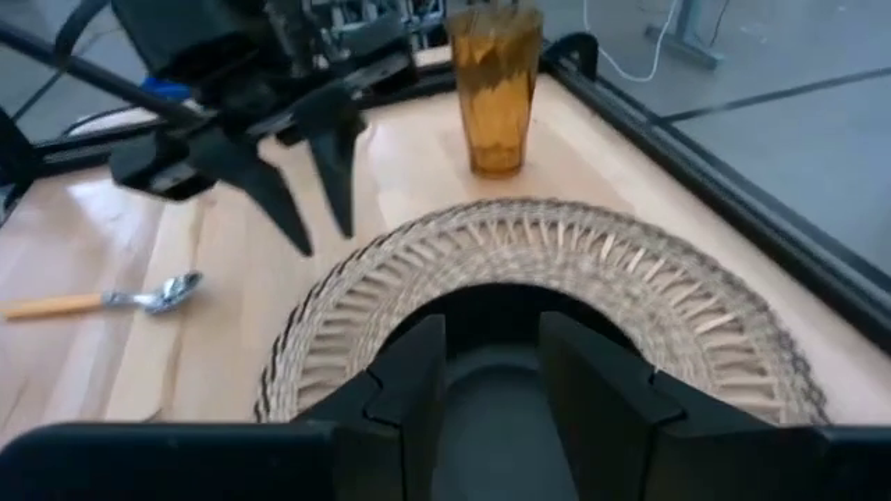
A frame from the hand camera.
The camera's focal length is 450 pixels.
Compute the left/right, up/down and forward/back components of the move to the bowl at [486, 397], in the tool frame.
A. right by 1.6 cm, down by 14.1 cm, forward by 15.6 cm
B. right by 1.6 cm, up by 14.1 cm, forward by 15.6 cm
A. right by 1.6 cm, down by 14.1 cm, forward by 15.6 cm
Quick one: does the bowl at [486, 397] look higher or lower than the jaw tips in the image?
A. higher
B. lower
B. lower
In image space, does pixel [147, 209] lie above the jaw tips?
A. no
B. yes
B. yes
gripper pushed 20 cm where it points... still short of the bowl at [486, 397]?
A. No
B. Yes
A. No
